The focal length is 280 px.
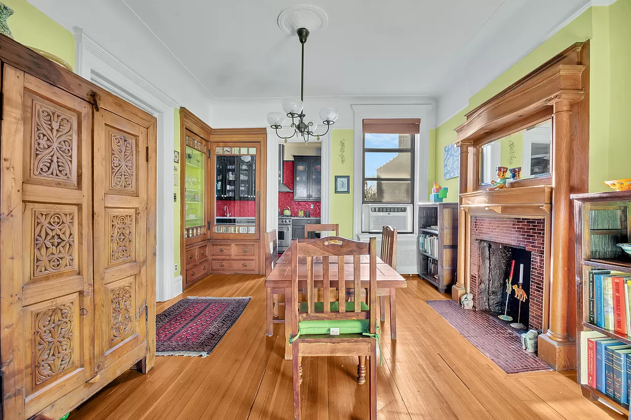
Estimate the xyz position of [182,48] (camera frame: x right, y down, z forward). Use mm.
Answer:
(-1529, -1861, 3164)

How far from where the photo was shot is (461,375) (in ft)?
6.24

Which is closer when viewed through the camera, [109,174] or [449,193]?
[109,174]

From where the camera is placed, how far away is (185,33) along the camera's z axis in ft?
9.50

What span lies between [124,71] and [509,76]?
3.81m

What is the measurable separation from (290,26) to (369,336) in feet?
9.40

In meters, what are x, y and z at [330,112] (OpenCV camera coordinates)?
(0.15, -0.97, 2.73)

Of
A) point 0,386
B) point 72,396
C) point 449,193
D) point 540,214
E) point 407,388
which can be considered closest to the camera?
point 0,386

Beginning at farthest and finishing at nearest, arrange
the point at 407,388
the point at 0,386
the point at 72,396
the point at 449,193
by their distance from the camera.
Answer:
the point at 449,193
the point at 407,388
the point at 72,396
the point at 0,386

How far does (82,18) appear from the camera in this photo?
7.14 feet

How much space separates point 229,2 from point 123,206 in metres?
1.99

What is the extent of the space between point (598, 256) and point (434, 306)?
182cm

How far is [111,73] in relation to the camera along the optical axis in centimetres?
251

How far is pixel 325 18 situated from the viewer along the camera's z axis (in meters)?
2.63

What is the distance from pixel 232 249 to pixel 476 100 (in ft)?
13.7

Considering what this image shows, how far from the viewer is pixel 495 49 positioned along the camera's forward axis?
2994 millimetres

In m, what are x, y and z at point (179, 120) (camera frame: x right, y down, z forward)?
(-1.85, -1.21, 3.74)

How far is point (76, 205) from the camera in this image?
4.78ft

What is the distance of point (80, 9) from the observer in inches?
84.8

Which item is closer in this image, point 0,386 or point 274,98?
point 0,386

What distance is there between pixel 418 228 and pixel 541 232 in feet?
7.75

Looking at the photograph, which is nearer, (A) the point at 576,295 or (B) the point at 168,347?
(A) the point at 576,295

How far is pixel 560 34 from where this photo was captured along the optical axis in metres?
2.17
